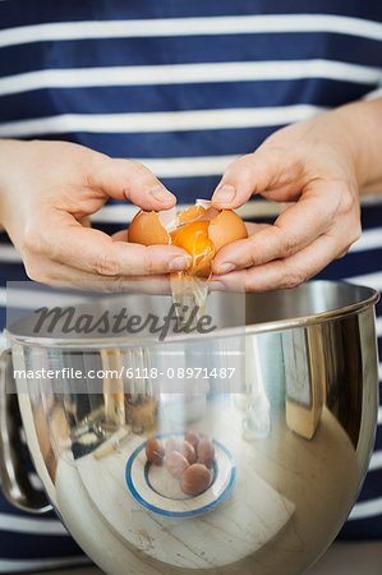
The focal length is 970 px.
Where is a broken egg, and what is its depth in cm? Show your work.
Position in the image: (189, 231)
Endpoints: (129, 229), (247, 235)
Span in the image = √((247 - 129)² + (235 - 229)²) = 118 px
Actual span ≈ 7.0 cm
Distance = focal length × actual span / span in the image = 970 × 7.0 / 118 = 57.5 cm
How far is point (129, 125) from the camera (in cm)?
66.8
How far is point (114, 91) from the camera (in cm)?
66.4
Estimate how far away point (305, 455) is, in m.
0.494
